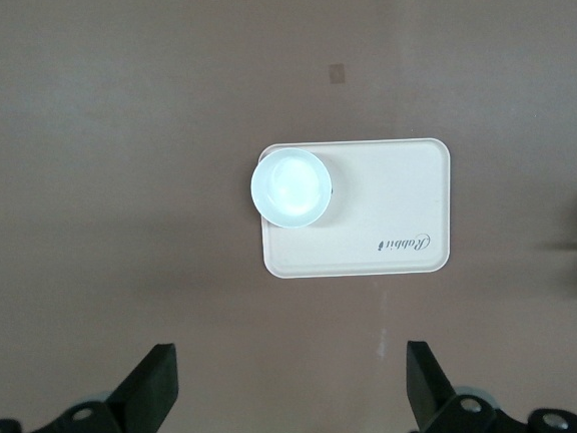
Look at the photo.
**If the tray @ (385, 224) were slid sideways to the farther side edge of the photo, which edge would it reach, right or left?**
left

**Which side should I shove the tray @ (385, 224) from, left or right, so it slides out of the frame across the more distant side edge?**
right

